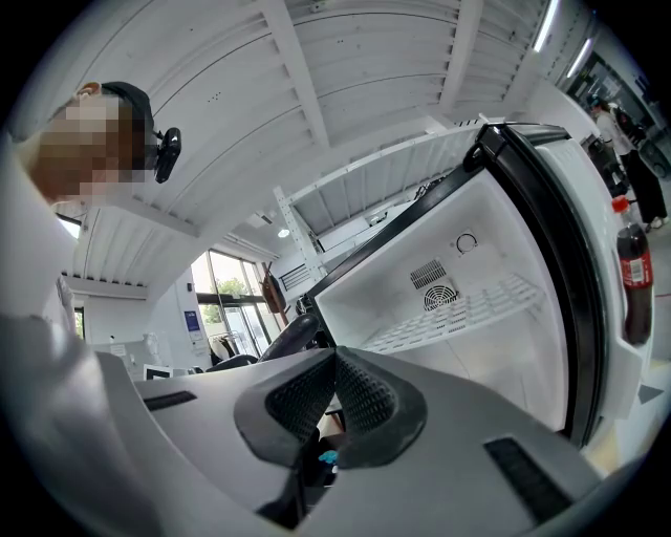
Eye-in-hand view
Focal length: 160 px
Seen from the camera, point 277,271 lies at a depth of six hundred sixty-six centimetres.
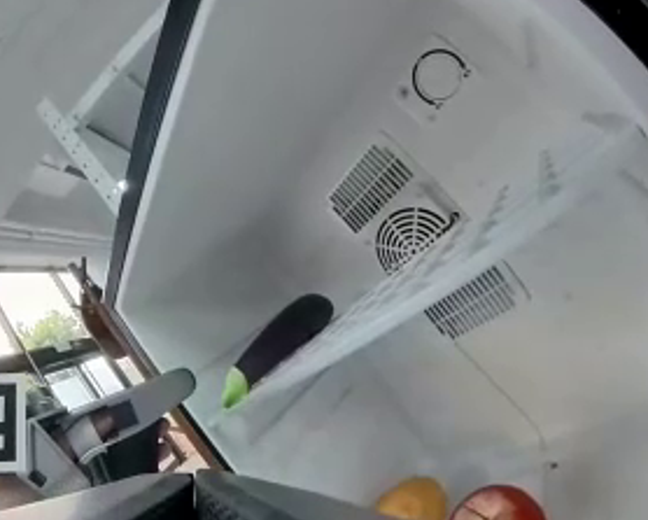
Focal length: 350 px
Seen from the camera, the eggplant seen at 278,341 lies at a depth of thirty-three centimetres.
